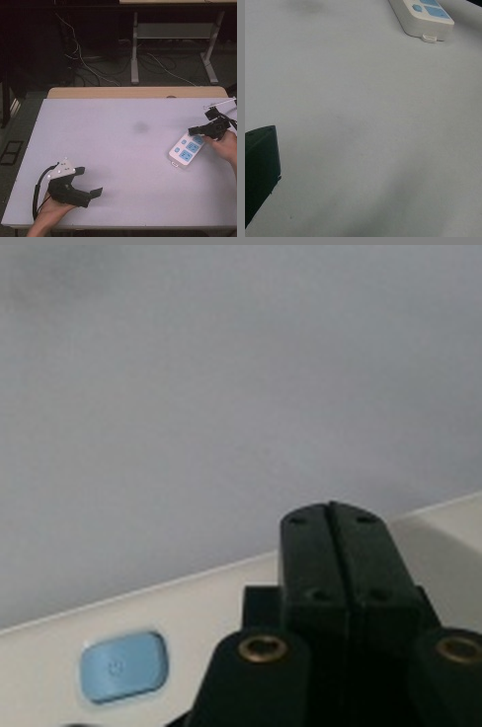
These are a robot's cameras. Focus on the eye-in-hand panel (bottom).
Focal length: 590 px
<question>Distance of the point at (161,535) from the lens (mm)? No need to be exact.</question>
<answer>Approx. 160 mm</answer>
<question>How far apart are the point at (178,559) and the point at (17,586) in real space, point to point (mm)? No need to be exact.</question>
<answer>Approx. 50 mm</answer>
<question>Say the depth of the point at (178,559). I need it in mm. No need to be exact.</question>
<answer>Approx. 155 mm</answer>
